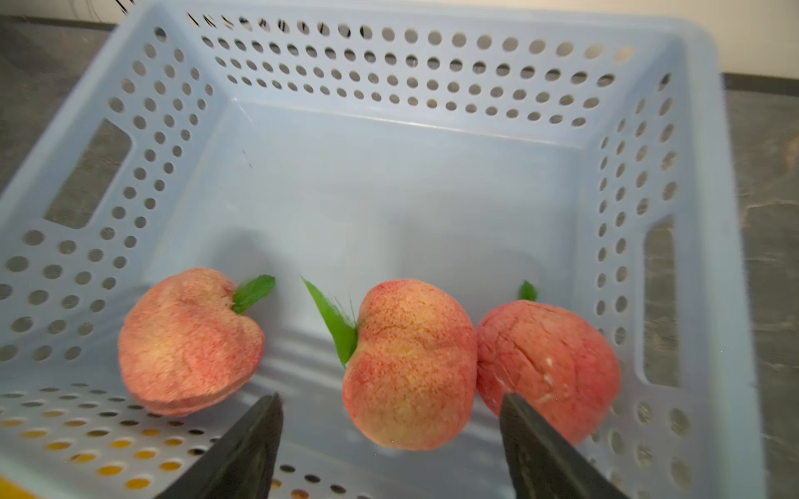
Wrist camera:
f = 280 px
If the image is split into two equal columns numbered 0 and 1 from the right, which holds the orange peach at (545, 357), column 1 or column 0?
Column 0
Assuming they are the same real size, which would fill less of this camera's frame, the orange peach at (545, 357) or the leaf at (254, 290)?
The leaf
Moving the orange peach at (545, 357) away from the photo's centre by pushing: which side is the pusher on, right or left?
Left
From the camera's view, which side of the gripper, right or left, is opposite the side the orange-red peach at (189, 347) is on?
Right
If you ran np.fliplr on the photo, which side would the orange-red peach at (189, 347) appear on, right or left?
Right
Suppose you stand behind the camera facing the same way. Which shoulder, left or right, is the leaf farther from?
Right
